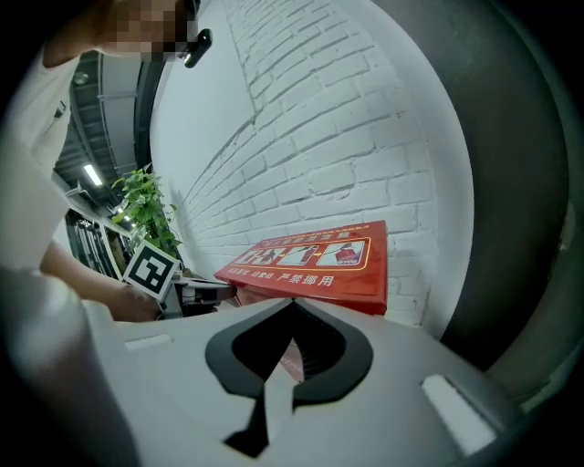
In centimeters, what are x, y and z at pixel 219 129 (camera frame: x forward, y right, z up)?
(46.1, -30.7, 42.8)

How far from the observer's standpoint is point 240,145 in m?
0.431

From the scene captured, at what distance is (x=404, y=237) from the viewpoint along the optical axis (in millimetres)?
256

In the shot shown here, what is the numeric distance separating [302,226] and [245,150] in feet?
1.077

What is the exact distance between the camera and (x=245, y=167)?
0.453 metres

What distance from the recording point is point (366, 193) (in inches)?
10.89

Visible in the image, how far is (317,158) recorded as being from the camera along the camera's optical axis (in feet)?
1.016

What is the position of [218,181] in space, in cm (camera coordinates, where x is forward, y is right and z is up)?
(58.6, -35.1, 23.6)

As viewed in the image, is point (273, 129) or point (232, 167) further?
point (232, 167)

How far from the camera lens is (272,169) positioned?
0.394m

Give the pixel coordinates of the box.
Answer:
[315,260]

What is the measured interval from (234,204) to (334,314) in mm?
588

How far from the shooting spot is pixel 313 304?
94 millimetres

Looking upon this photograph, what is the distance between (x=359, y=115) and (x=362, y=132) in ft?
0.129

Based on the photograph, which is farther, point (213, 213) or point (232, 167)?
point (213, 213)

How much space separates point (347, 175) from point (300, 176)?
12.3 cm

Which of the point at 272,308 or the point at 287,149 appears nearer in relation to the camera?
the point at 272,308

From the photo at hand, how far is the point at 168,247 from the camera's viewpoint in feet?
3.591
